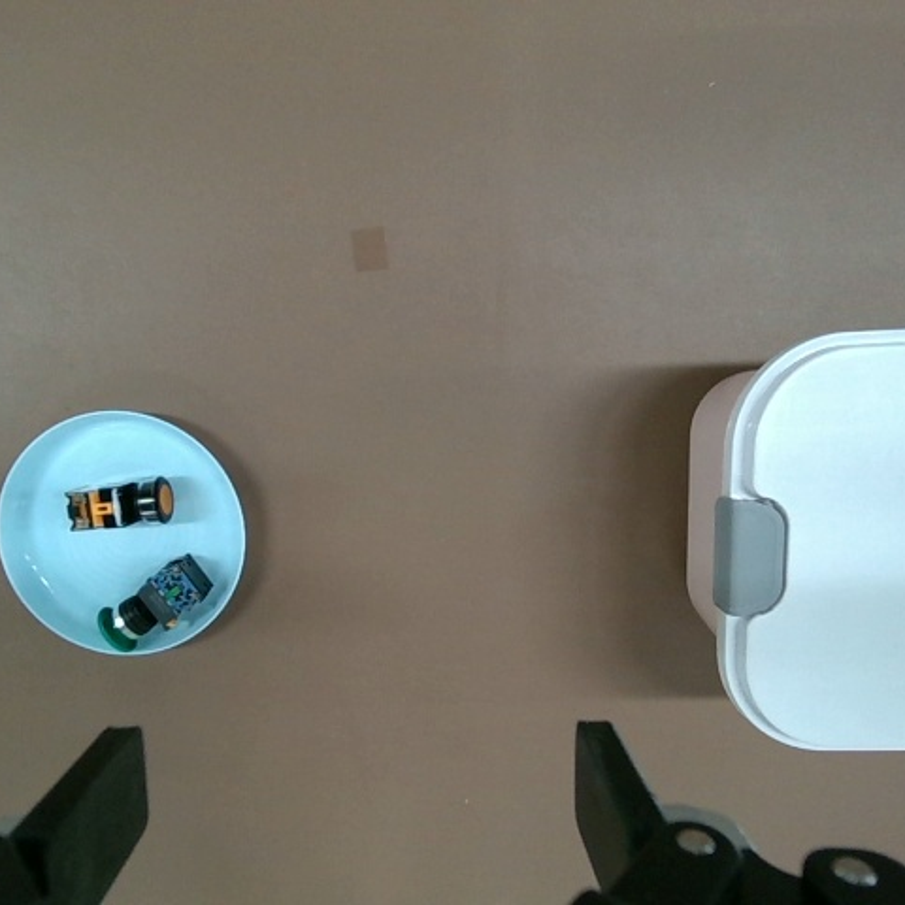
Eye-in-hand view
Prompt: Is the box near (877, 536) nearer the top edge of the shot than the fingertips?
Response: Yes.

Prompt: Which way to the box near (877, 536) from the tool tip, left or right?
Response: I'm going with right.

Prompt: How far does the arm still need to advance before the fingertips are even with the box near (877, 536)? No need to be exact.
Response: Still 0.23 m.

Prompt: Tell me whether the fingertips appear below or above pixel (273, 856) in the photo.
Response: In the photo, the fingertips are above pixel (273, 856).

